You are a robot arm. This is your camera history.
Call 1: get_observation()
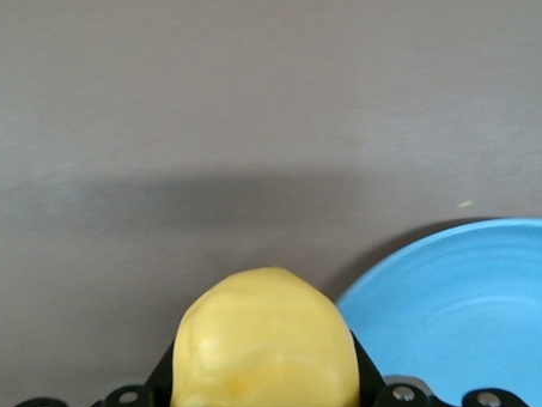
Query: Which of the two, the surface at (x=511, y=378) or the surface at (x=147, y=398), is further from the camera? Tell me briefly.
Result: Looks like the surface at (x=511, y=378).
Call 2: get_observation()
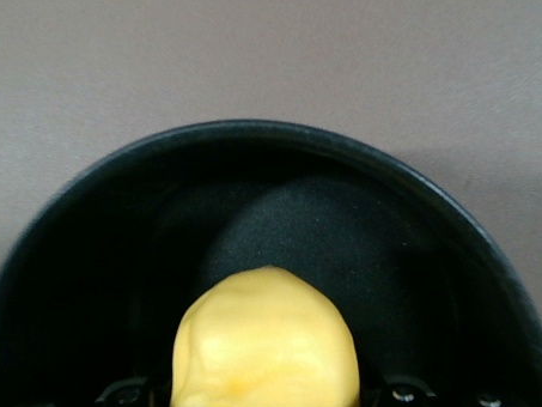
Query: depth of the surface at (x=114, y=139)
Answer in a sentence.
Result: I'd estimate 22.7 centimetres.
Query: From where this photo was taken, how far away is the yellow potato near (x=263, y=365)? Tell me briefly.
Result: 11.4 centimetres, roughly.
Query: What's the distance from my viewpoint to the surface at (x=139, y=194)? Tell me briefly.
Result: Close to 17.3 centimetres.
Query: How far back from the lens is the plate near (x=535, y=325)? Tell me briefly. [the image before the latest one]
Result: Somewhere near 21.2 centimetres.
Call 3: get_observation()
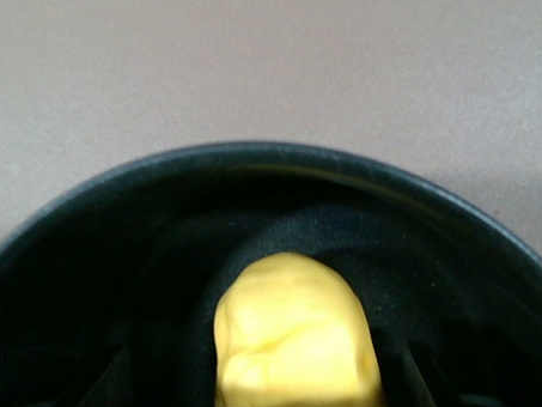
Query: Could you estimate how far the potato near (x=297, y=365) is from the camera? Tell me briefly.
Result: 12.6 centimetres from the camera.
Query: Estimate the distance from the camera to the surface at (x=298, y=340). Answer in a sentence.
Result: Its depth is about 12.9 centimetres.
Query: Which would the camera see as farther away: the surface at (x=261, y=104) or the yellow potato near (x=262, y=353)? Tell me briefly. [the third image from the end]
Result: Probably the surface at (x=261, y=104).
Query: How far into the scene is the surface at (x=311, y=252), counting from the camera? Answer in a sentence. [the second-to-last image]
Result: The surface at (x=311, y=252) sits about 20.4 centimetres away.
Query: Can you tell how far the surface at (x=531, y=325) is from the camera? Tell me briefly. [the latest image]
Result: Roughly 11.7 centimetres.
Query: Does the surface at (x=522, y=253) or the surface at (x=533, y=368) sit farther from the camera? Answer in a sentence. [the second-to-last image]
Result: The surface at (x=522, y=253) is more distant.
